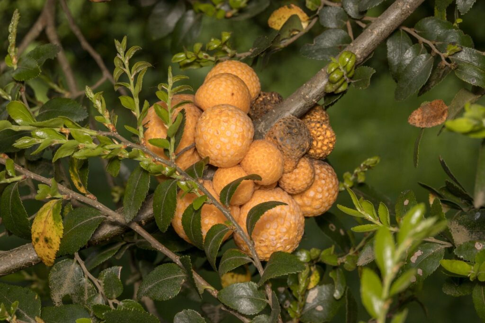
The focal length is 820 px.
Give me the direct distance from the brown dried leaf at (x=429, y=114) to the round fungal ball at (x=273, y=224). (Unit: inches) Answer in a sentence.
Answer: From the brown dried leaf at (x=429, y=114) to the round fungal ball at (x=273, y=224) it is 3.5 inches.
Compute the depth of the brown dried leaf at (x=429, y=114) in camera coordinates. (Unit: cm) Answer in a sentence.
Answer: The brown dried leaf at (x=429, y=114) has a depth from the camera of 37.6 centimetres.
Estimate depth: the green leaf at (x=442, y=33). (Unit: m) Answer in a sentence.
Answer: Relative to the camera, the green leaf at (x=442, y=33) sits at a depth of 0.395 metres.
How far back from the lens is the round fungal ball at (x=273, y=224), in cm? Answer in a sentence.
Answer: The estimated depth of the round fungal ball at (x=273, y=224) from the camera is 35.9 centimetres.
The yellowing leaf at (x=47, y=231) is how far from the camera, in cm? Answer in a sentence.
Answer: From where the picture was taken, the yellowing leaf at (x=47, y=231) is about 35.7 centimetres away.
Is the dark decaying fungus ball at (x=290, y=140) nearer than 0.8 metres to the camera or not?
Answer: Yep.
